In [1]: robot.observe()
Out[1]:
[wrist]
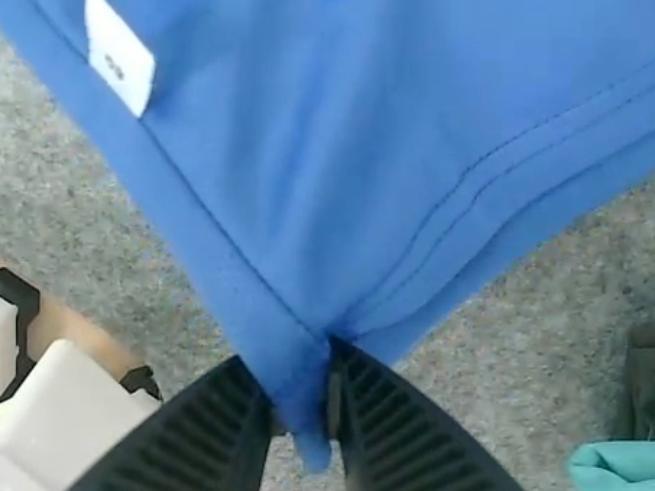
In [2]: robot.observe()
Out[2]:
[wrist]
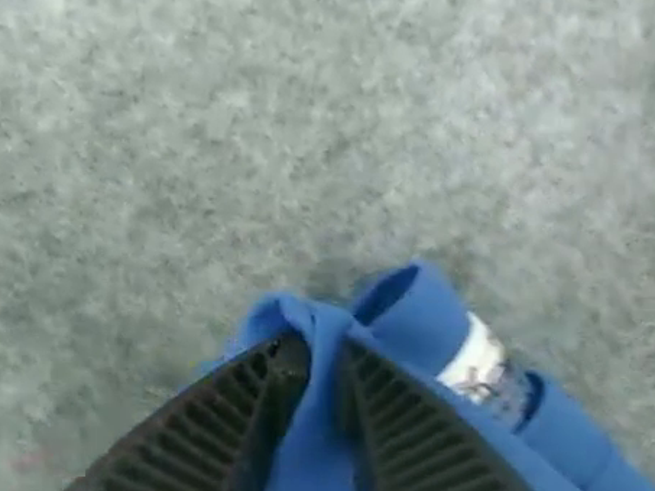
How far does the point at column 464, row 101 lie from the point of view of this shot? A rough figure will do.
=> 5 inches
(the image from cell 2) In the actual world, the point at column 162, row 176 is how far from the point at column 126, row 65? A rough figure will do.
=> 1 inch
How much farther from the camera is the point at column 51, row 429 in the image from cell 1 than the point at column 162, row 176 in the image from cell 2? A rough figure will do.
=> 1 inch
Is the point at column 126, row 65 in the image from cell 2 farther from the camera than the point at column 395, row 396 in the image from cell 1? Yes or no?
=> Yes
